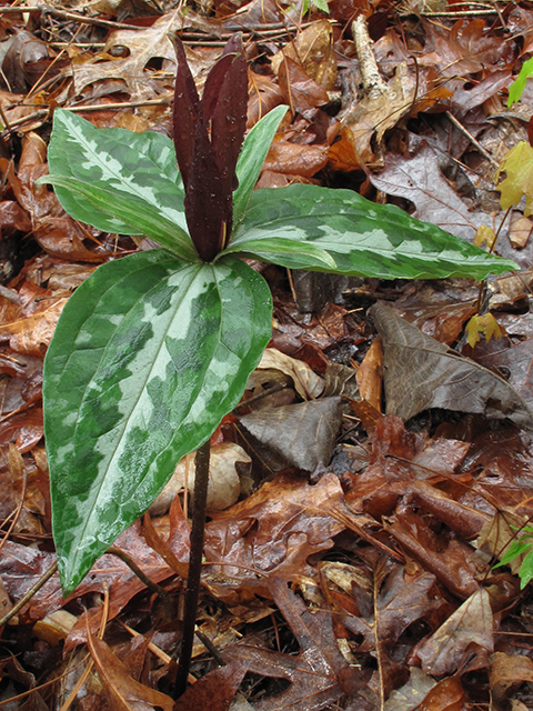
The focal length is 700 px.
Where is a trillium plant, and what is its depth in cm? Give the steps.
Position in the image: (190, 293)
Edges: (61, 582), (283, 107)
Size in pixels = √((283 - 61)² + (582 - 107)²) = 524 px
Physical size ≈ 17.2 cm
Depth = focal length × physical size / size in pixels = 700 × 17.2 / 524 = 23.0 cm
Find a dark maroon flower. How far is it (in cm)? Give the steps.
Position in the image: (211, 143)
Edges: (207, 261), (235, 34)
Size in pixels = √((235 - 207)² + (261 - 34)²) = 229 px
Physical size ≈ 7.5 cm
Depth = focal length × physical size / size in pixels = 700 × 7.5 / 229 = 22.9 cm
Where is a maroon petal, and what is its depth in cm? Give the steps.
Position in the image: (227, 117)
Edges: (227, 237), (235, 34)
Size in pixels = √((235 - 227)² + (237 - 34)²) = 203 px
Physical size ≈ 6.6 cm
Depth = focal length × physical size / size in pixels = 700 × 6.6 / 203 = 22.8 cm
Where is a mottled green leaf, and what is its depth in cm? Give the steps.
Position in the image: (140, 387)
Edges: (63, 587), (227, 257)
Size in pixels = √((227 - 63)² + (587 - 257)²) = 369 px
Physical size ≈ 11.4 cm
Depth = focal length × physical size / size in pixels = 700 × 11.4 / 369 = 21.6 cm
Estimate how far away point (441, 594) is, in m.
0.302
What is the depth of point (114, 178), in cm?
27.7
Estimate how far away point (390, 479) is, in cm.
34.8
